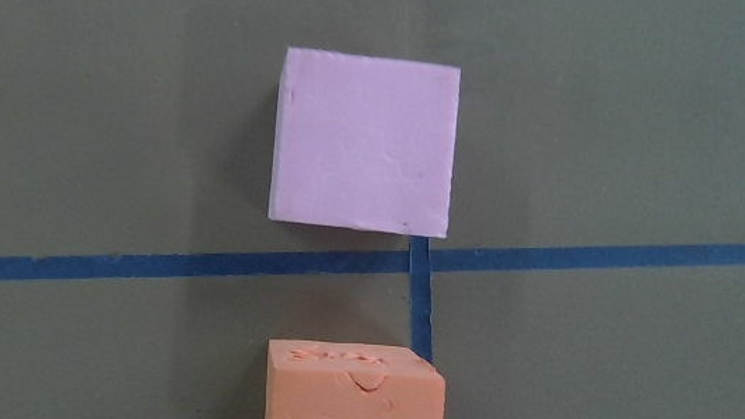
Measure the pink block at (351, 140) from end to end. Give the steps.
Real size ≈ 6.0 cm
Opposite edges: (276, 133), (453, 151)
Apparent size = √((453 - 276)² + (151 - 133)²) = 178 px
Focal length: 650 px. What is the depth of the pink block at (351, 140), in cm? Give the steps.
Distance = focal length · real size / apparent size = 650 · 6.0 / 178 = 21.9 cm
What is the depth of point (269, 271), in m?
0.272
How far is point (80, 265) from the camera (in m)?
0.265
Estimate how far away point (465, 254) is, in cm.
28.0
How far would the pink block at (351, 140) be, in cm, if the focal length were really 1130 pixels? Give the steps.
Distance = focal length · real size / apparent size = 1130 · 6.0 / 178 = 38.1 cm
